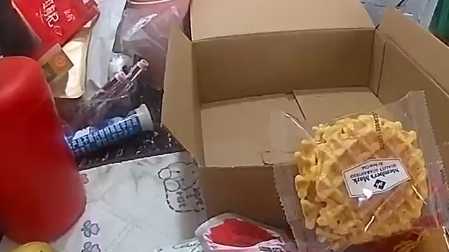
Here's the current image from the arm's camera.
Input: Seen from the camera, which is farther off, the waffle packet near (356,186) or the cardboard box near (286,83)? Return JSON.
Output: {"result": "cardboard box"}
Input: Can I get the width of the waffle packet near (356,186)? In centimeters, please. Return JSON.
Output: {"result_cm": 8.2}
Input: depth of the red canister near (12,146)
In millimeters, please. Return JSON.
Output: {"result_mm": 255}
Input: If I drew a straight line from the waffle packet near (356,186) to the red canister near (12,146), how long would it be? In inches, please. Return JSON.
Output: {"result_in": 9.7}
